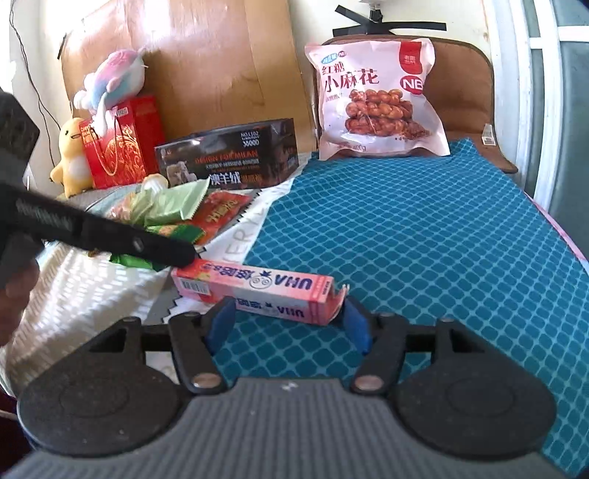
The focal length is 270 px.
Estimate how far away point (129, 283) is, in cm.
21.6
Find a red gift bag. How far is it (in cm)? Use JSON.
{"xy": [122, 140], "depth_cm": 51.2}
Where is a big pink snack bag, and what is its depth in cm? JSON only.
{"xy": [379, 99], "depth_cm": 36.5}
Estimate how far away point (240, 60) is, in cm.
47.0
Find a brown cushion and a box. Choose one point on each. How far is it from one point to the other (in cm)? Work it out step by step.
Brown cushion: at (464, 92), depth ≈ 39.9 cm
Box: at (254, 289), depth ≈ 14.2 cm
Difference across the image ≈ 47.6 cm
Depth difference = 39.9 − 14.2 = 25.7 cm
Straight-line distance = √(difference across the image² + depth difference²) = √(47.6² + 25.7²) = 54.1 cm
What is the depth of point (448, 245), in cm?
18.9
